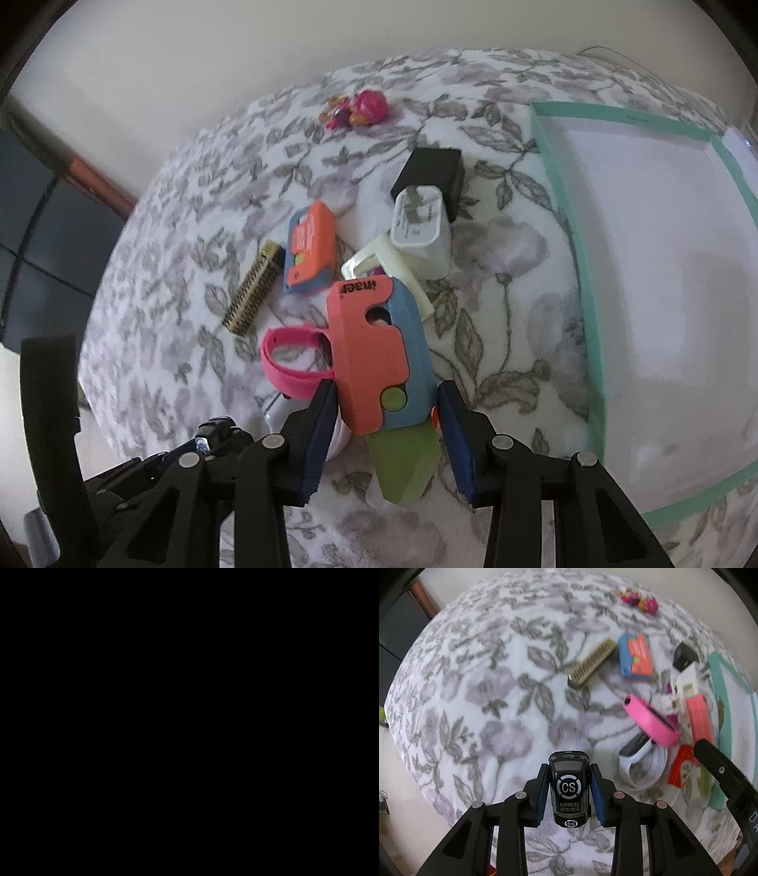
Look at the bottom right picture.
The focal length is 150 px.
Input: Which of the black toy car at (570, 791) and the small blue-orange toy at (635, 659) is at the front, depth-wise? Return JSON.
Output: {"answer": "black toy car"}
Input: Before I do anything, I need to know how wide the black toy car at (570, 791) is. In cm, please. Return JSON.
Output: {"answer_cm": 2.9}
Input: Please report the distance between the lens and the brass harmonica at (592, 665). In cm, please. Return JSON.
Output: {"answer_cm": 14.3}
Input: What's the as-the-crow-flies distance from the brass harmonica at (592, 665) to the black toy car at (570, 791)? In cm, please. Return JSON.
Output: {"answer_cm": 12.4}
